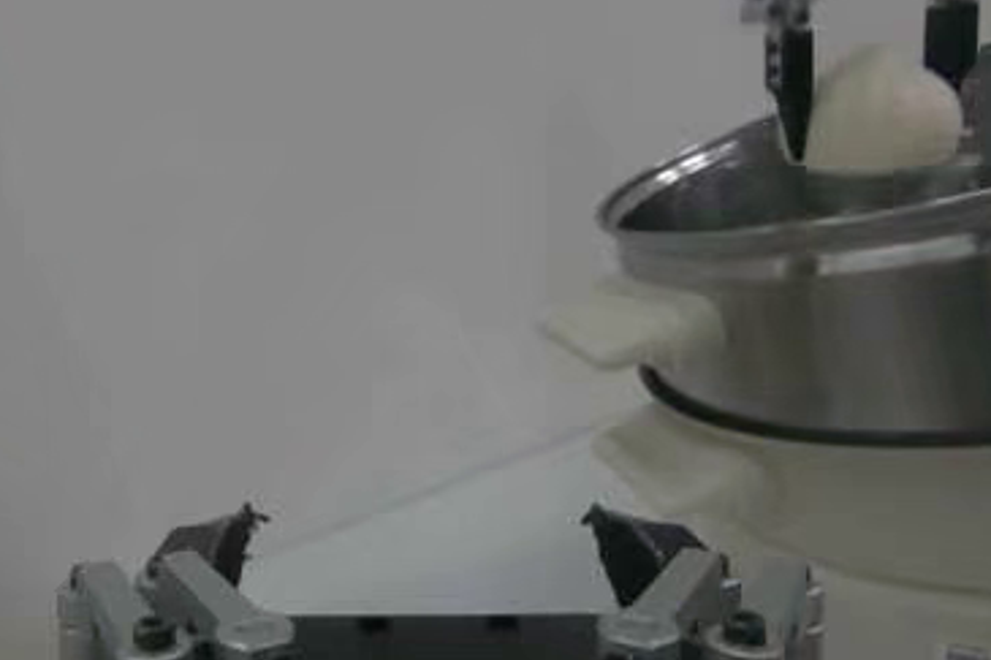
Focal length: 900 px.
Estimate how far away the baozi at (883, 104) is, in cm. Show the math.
Physical size ≈ 5.4 cm
Opposite edges: (883, 44), (883, 172)
Size in the image = 172 - 44 = 128 px
Distance = focal length * physical size / size in the image = 900 * 5.4 / 128 = 38.0 cm
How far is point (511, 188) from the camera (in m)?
0.679
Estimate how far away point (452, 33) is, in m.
0.650
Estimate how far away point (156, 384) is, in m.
0.682
